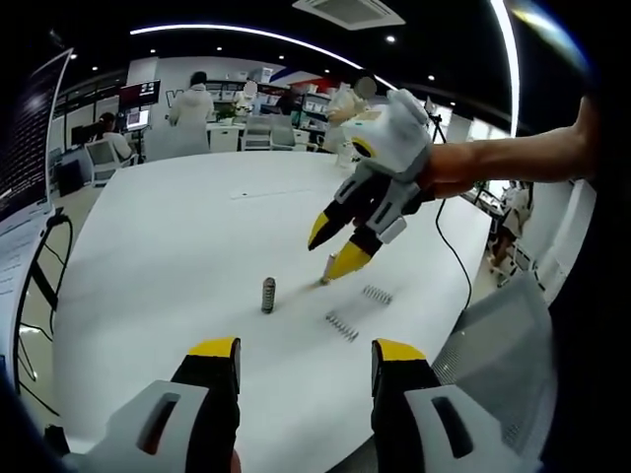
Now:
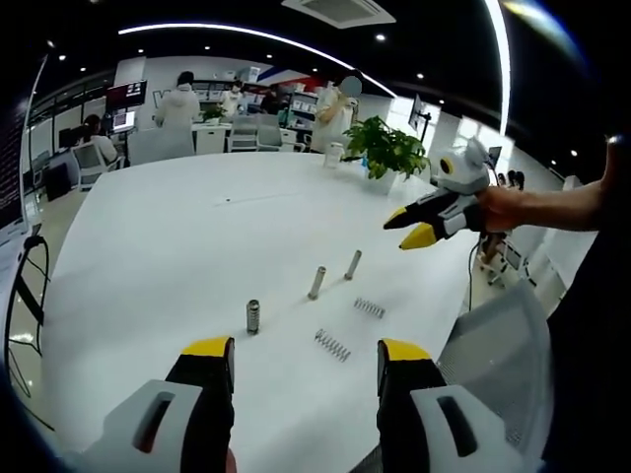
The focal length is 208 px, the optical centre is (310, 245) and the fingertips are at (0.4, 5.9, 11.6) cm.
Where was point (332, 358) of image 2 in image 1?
[342, 338]
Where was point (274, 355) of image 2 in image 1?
[286, 333]
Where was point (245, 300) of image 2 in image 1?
[261, 278]
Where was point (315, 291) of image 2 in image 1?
[327, 277]
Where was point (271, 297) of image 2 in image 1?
[285, 279]
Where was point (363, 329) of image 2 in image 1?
[370, 314]
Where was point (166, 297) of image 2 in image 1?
[182, 280]
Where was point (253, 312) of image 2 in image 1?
[269, 290]
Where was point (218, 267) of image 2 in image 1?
[233, 253]
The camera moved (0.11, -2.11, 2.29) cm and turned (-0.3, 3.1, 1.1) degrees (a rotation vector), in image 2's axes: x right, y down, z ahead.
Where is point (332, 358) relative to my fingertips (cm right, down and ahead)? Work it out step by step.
Match in image 1: (342, 338)
Lens distortion: too large to triangulate
Depth ~ 23.6 cm
Right of the camera ~ 2.8 cm
Down from the camera ~ 14.3 cm
From the fingertips = (right, down, depth) - fingertips = (2.8, 14.3, 23.6) - (0.4, 5.9, 11.6) = (2.4, 8.4, 12.0) cm
Between the fingers? no
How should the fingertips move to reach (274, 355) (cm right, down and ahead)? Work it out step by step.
Match in image 1: (286, 333)
Lens distortion: too large to triangulate
Depth ~ 22.5 cm
Right of the camera ~ -4.3 cm
Down from the camera ~ 13.3 cm
From the fingertips = (right, down, depth) - fingertips = (-4.3, 13.3, 22.5) - (0.4, 5.9, 11.6) = (-4.7, 7.4, 10.9) cm
Between the fingers? no
